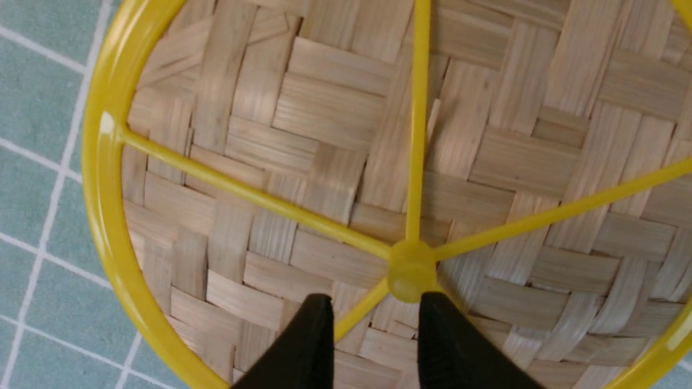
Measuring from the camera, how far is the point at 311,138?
0.522 ft

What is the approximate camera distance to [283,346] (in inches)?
3.58

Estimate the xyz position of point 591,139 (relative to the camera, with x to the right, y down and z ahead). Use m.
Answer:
(0.073, -0.020, 0.154)

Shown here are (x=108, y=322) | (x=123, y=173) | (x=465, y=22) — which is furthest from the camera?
(x=108, y=322)

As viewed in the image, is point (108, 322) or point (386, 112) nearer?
point (386, 112)

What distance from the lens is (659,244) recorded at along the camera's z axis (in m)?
0.166

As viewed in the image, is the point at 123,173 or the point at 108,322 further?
the point at 108,322

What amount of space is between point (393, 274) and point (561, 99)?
0.075 metres

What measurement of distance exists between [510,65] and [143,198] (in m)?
0.137

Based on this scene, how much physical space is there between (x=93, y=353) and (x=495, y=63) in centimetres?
22.7

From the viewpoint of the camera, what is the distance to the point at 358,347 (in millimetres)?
186

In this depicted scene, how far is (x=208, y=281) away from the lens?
0.188 m

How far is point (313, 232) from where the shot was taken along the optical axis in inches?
6.62

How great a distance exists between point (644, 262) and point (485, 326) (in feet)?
0.190

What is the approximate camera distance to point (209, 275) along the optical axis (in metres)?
0.187

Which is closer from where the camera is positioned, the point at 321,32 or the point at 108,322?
the point at 321,32

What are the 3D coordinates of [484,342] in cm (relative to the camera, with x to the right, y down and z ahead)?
(2.4, 2.6, 9.0)

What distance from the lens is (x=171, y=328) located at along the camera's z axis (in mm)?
208

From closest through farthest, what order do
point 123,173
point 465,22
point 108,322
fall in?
1. point 465,22
2. point 123,173
3. point 108,322

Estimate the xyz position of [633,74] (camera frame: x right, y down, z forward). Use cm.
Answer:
(8.4, -3.9, 15.0)

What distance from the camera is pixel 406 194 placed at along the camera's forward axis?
159mm

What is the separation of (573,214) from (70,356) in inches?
9.44

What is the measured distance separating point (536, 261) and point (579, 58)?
0.217ft
